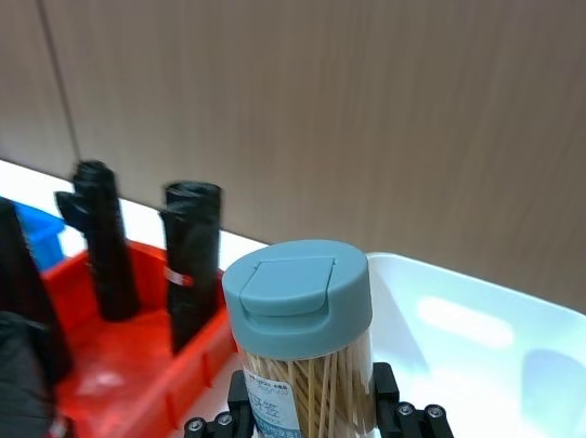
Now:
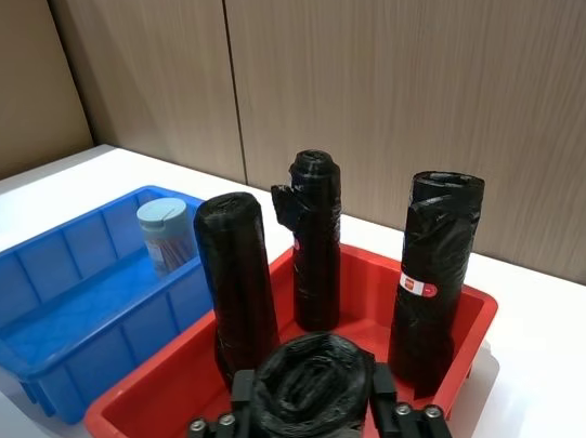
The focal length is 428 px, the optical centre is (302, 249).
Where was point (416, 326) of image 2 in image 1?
[181, 310]
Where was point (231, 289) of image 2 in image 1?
out of view
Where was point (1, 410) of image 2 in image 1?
out of view
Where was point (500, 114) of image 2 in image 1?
[281, 131]
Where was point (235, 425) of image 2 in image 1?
on the gripper
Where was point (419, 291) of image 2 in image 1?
[179, 281]
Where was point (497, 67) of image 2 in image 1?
[273, 92]
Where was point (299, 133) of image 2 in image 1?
[126, 139]
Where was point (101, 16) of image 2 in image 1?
out of view
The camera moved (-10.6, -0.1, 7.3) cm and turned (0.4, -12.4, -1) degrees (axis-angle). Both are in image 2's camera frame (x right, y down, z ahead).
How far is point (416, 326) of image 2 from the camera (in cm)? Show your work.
Match in image 1: (181, 310)
Lens distortion: small
Without the rotation = (181, 310) rotated by (-0.4, 12.4, 1) degrees = (276, 310)
Parallax in x = 276 - 416 = -140 px
Pixels from centre = 276 - 302 = -26 px
Depth = (focal length * move right - pixels from centre * move ahead) / parallax = (428 * (-10.6) - (-26) * 7.3) / (-140) = (-4536.8 - (-189.8)) / (-140) = -4347 / (-140) = 31.1 cm
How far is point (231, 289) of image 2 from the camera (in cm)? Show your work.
Match in image 1: out of view, so can't triangulate
Depth ~ 26.9 cm
